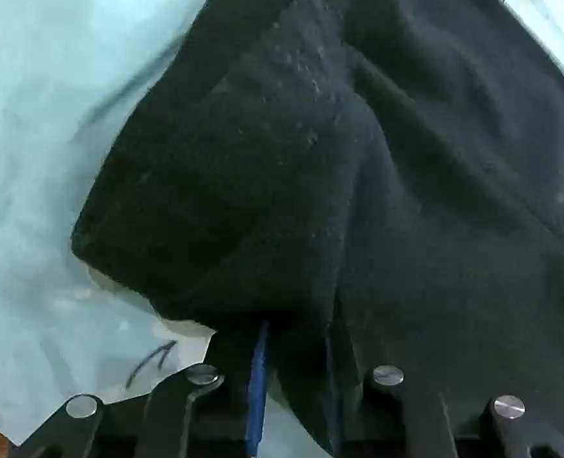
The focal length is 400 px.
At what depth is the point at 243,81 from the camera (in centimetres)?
9.9

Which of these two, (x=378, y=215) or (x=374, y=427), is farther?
(x=378, y=215)

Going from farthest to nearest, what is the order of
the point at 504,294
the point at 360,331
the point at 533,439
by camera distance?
the point at 504,294 > the point at 360,331 > the point at 533,439

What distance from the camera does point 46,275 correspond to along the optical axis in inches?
3.90

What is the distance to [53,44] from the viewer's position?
0.10m

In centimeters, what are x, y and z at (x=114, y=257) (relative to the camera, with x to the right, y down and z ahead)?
(-4.6, 0.9, 10.5)

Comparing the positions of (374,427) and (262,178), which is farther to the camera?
(262,178)

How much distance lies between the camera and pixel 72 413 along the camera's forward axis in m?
0.07

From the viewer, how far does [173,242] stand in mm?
103

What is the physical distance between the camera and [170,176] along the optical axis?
9.8 cm

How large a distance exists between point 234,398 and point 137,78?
9.5 centimetres

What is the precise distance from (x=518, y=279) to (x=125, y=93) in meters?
0.20

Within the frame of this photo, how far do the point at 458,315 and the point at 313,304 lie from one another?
10.2cm

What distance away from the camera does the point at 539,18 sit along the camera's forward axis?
0.24m

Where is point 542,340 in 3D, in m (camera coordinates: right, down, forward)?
(0.155, 0.071, 0.198)

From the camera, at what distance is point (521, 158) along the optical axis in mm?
196

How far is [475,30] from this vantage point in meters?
0.20

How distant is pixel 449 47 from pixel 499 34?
0.231 feet

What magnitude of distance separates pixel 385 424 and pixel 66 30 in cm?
13.5

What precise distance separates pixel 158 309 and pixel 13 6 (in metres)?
0.11

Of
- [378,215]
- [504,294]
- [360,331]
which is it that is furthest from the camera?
[504,294]

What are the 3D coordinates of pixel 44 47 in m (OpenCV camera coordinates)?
(-0.073, -0.053, 0.097)

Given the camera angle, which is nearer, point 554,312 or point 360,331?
point 360,331
